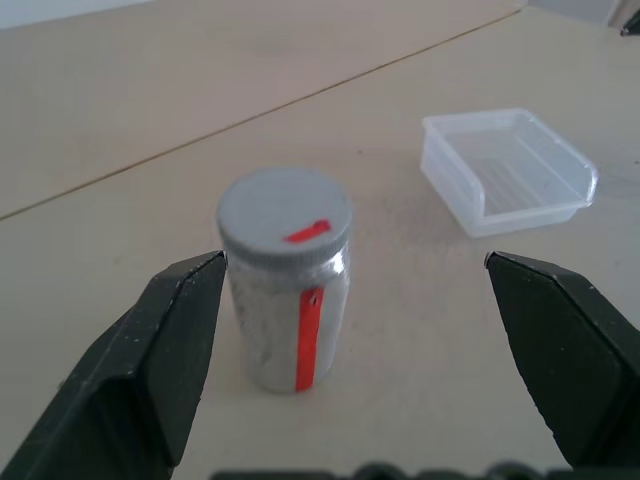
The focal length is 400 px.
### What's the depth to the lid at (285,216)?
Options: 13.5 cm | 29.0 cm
13.5 cm

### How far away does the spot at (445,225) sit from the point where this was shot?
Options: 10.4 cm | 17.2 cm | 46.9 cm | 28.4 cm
28.4 cm

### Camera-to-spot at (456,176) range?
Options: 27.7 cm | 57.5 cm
27.7 cm

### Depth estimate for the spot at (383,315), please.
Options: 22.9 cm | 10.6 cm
22.9 cm

